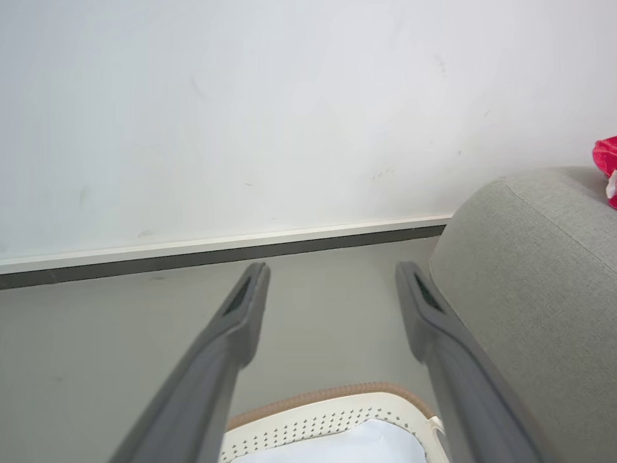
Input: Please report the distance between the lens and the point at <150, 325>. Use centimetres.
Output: It's about 59.6 cm away.
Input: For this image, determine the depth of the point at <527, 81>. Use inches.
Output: Approximately 25.8 in.
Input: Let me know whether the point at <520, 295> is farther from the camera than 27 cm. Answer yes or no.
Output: Yes.
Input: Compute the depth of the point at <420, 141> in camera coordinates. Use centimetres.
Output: Roughly 68.1 cm.
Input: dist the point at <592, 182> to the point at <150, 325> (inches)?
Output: Looks like 31.0 in.
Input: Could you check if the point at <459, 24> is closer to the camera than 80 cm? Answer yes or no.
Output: Yes.
